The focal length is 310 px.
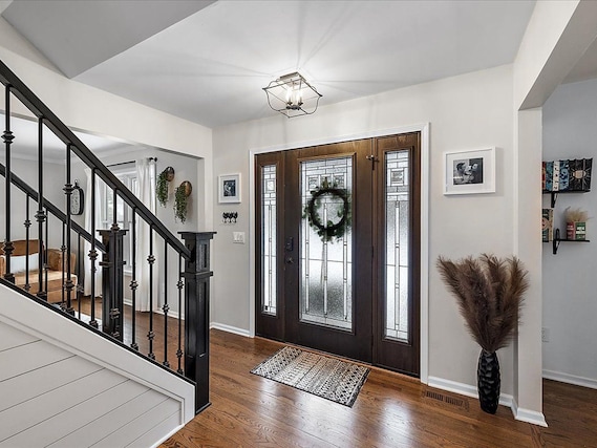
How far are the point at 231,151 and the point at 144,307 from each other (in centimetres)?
265

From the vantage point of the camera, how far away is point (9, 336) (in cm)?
122

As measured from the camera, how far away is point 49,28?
6.74 ft

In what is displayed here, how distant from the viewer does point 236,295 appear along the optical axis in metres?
3.64

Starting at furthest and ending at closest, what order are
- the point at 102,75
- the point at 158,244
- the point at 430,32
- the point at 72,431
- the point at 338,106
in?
the point at 158,244 > the point at 338,106 > the point at 102,75 > the point at 430,32 > the point at 72,431

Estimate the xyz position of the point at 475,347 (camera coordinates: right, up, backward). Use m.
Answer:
(1.37, -0.96, -2.41)

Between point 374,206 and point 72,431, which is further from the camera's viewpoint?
point 374,206

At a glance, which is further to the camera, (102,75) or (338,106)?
(338,106)

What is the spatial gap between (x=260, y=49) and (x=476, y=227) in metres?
2.04

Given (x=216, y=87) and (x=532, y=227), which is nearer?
(x=532, y=227)

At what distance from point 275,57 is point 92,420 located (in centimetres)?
240

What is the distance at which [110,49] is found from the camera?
2102 millimetres

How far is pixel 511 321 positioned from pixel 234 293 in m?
2.70

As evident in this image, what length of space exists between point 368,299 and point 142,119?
2.81m

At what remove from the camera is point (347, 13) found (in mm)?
1728

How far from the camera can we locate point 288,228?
3.29 metres

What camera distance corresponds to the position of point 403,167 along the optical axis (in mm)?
2722

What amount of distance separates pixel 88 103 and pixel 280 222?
6.66 feet

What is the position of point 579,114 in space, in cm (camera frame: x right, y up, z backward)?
(226, 88, -251)

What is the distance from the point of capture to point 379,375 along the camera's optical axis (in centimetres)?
270

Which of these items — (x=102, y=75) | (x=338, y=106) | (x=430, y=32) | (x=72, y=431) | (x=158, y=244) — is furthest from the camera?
(x=158, y=244)

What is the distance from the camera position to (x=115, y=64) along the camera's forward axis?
2.26 m

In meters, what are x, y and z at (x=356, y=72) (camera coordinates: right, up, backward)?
(0.44, 1.17, -2.39)
